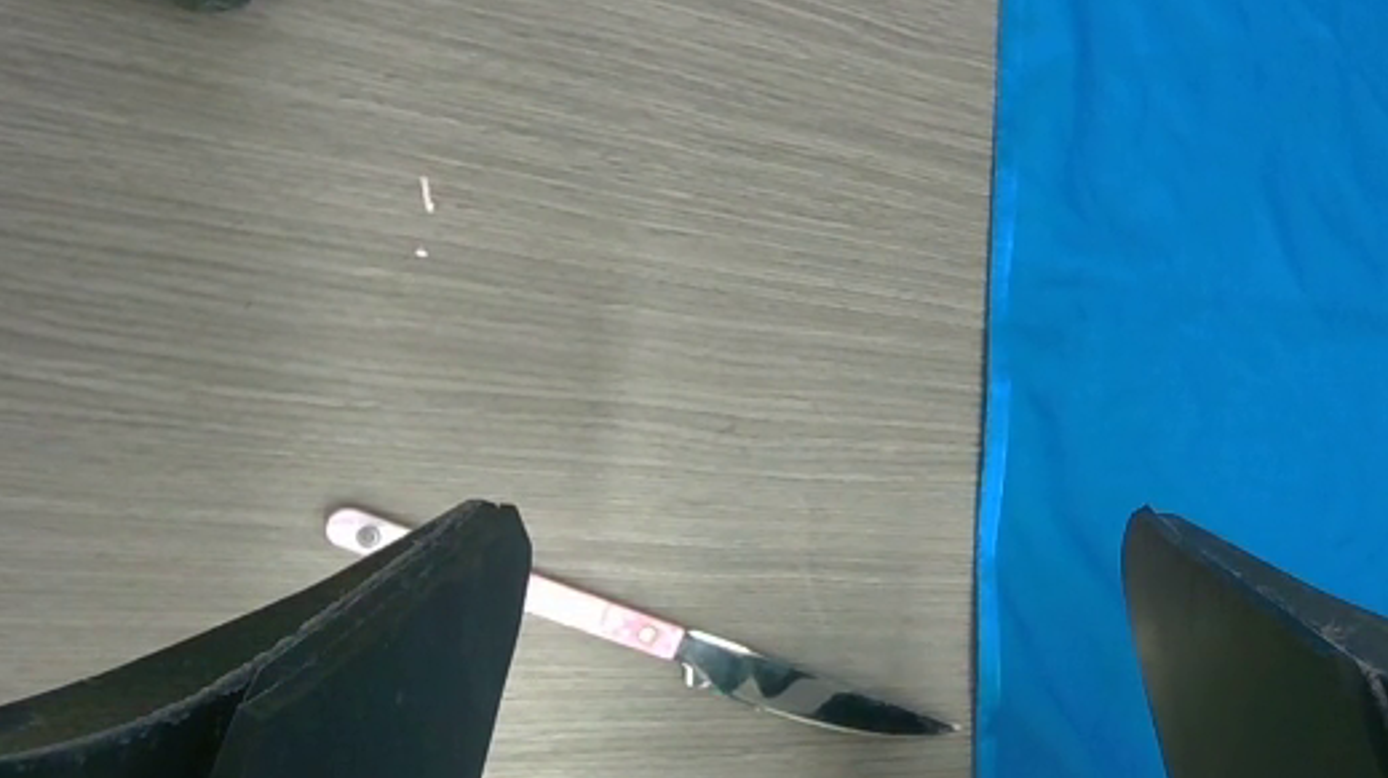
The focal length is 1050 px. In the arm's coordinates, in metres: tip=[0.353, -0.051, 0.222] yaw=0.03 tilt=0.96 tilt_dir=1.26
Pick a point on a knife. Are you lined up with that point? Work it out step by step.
Knife: at (720, 667)
Spot straight below the gripper: (550, 465)
Gap right in the image ~ 0.058 m
Gap up in the image ~ -0.071 m
Image right, in the arm's axes = (cos(yaw), sin(yaw)) = (cos(0.03), sin(0.03)) = (1.000, 0.030)
Image up, in the arm's axes = (-sin(yaw), cos(yaw)) = (-0.030, 1.000)
Move = gap right * image right + gap up * image up = 0.058 * (1.000, 0.030) + (-0.071) * (-0.030, 1.000) = (0.060, -0.069) m
New position = tip + move = (0.353, -0.051) + (0.060, -0.069) = (0.413, -0.120) m
Distance to move = sqrt(0.060**2 + (-0.069)**2) = 0.091 m
Lined up (within 0.02 m)? 0.091 >= 0.02, so no
